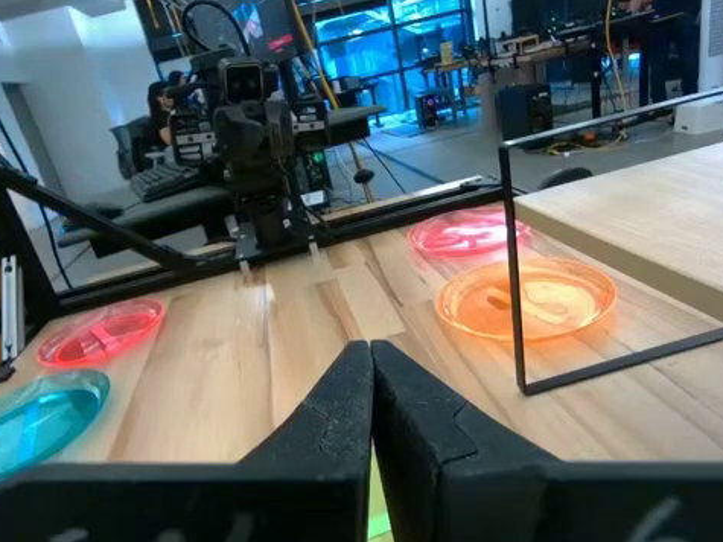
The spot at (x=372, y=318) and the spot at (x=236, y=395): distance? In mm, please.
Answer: Best guess: 160 millimetres.
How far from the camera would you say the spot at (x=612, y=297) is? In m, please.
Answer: The camera is 0.458 metres from the spot at (x=612, y=297).
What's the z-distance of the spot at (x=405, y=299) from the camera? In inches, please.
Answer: The spot at (x=405, y=299) sits about 21.3 inches away.
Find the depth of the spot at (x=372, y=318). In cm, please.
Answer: Estimated at 51.4 centimetres.
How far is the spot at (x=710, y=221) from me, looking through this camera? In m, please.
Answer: Roughly 0.221 metres from the viewpoint.
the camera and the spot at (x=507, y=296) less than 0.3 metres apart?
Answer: no
